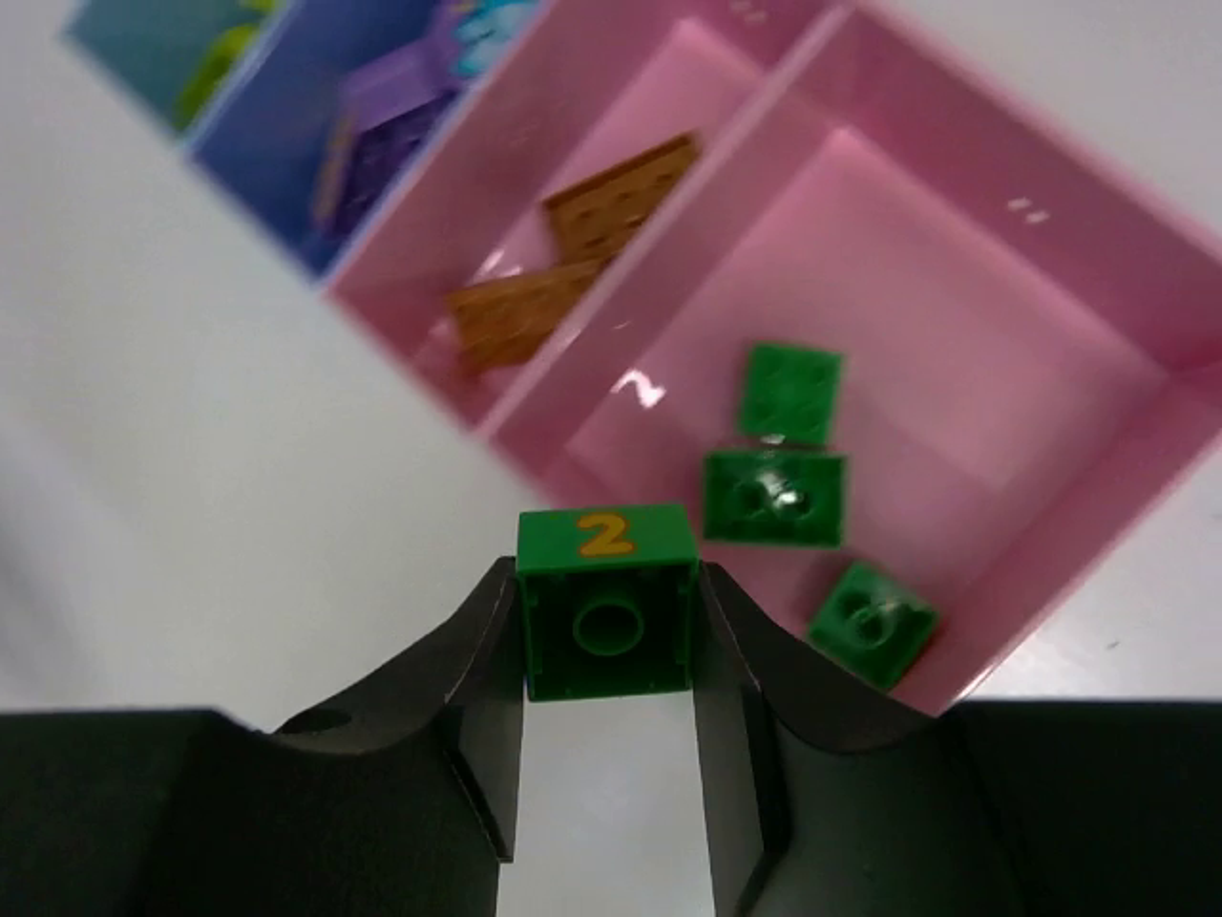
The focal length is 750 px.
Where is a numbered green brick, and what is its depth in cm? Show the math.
Position in the image: (604, 574)
Edges: (604, 509), (615, 696)
Span in the image = √((615 − 604)² + (696 − 509)²) = 187 px
Actual span ≈ 3.5 cm
Distance = focal length × actual span ÷ span in the image = 750 × 3.5 ÷ 187 = 14.0 cm
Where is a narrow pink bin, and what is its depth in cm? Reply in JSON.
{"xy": [875, 211], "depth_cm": 26.6}
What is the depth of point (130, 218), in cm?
34.7
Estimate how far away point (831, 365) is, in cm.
25.6
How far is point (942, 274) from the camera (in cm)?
26.1
